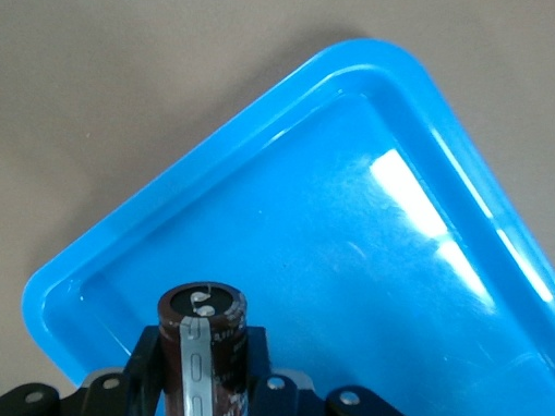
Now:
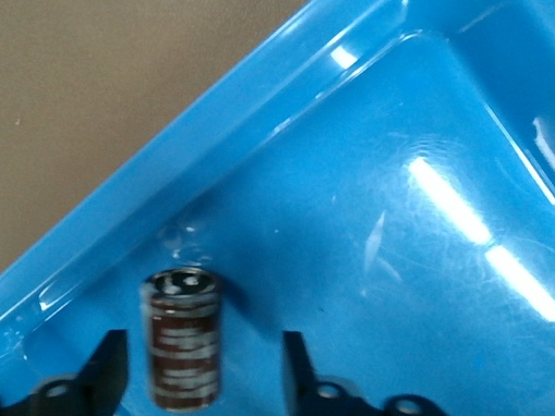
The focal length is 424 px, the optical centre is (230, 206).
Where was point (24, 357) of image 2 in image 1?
[81, 298]
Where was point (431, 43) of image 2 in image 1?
[355, 99]
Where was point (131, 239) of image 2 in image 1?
[164, 215]
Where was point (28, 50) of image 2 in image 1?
[99, 88]
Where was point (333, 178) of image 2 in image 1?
[298, 178]
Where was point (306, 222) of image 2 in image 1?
[280, 206]
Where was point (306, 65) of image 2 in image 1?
[282, 114]
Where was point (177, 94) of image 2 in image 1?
[199, 121]
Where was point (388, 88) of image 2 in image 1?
[333, 124]
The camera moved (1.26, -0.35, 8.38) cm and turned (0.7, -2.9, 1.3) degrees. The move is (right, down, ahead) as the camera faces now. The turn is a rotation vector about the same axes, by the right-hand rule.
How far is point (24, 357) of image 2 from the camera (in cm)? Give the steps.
In image 1: (81, 298)
Lens distortion: small
Without the rotation = (81, 298) rotated by (-0.7, 2.9, -1.3) degrees = (106, 305)
Parallax in x = 106 - 24 = 82 px
Pixels from centre = 106 - 230 = -124 px
Depth = (focal length * move right - pixels from centre * move ahead) / parallax = (424 * 1.26 - (-124) * 8.38) / 82 = (534.24 - (-1039.12)) / 82 = 1573.36 / 82 = 19.2 cm
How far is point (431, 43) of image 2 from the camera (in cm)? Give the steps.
In image 1: (355, 99)
Lens distortion: small
Without the rotation = (355, 99) rotated by (-0.7, 2.9, -1.3) degrees = (376, 100)
Parallax in y = 100 - 43 = 57 px
Pixels from centre = 100 - 206 = -106 px
Depth = (focal length * move down - pixels from centre * move ahead) / parallax = (424 * (-0.35) - (-106) * 8.38) / 57 = (-148.4 - (-888.28)) / 57 = 739.88 / 57 = 13.0 cm
